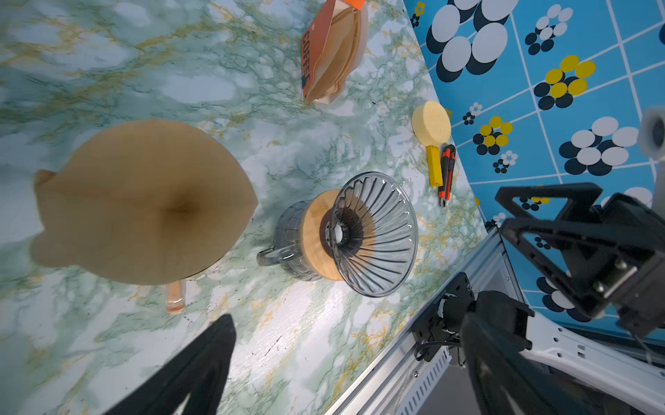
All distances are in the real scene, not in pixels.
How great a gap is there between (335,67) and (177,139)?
281mm

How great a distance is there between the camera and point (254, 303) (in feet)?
1.005

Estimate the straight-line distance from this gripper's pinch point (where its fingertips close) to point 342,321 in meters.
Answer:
0.310

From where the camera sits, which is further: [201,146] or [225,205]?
[225,205]

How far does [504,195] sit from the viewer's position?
9.51 inches

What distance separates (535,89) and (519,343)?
489 millimetres

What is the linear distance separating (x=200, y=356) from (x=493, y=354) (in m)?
0.094

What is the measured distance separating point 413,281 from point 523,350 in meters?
0.183

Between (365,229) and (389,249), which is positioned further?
(365,229)

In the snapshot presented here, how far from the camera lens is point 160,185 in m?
0.176

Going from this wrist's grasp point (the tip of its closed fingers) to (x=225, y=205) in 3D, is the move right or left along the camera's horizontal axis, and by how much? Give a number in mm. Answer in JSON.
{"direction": "left", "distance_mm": 96}

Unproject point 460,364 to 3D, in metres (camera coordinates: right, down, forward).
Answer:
(0.235, 0.337, 0.485)

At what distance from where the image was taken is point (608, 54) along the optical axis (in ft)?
1.396

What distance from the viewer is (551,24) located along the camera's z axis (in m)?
0.469

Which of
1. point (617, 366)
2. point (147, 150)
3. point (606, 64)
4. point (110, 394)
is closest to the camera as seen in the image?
point (147, 150)

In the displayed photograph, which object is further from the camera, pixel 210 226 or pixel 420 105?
pixel 420 105

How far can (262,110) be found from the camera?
0.359 meters

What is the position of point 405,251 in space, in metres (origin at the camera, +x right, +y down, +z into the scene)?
(0.063, 0.060, 0.249)

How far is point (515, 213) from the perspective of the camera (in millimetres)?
236

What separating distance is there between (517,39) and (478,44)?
3.32 inches

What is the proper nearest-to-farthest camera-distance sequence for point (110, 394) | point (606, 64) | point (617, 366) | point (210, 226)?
1. point (210, 226)
2. point (110, 394)
3. point (617, 366)
4. point (606, 64)

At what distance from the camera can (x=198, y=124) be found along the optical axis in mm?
308

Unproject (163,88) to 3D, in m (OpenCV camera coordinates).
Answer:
(-0.233, -0.123, 0.294)

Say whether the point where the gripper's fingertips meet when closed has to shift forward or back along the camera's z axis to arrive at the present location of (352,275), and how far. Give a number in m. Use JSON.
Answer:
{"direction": "forward", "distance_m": 0.118}

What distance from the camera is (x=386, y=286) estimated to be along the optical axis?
22.3cm

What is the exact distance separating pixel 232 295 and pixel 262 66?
12.62 inches

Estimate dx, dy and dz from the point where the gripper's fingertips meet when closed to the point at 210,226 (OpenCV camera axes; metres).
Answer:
(-0.106, -0.026, 0.087)
